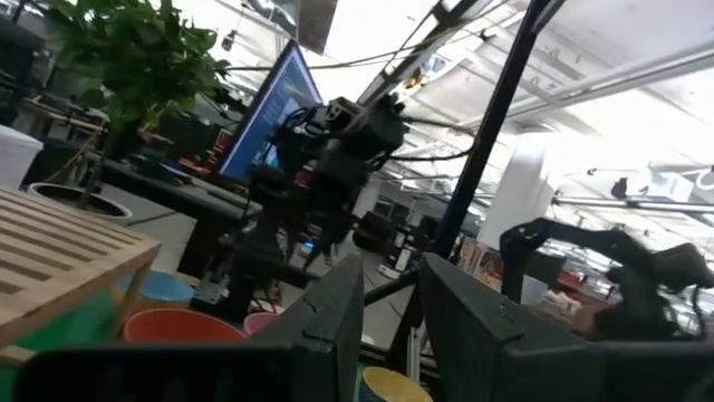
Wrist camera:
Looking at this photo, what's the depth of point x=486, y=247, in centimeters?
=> About 383.9 centimeters
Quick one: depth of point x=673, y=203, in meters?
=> About 4.200 meters
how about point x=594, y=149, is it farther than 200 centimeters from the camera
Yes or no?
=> Yes
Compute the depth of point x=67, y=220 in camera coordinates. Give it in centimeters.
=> About 35.4 centimeters
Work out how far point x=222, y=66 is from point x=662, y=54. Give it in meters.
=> About 3.730 meters
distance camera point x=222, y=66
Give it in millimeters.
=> About 566 millimeters
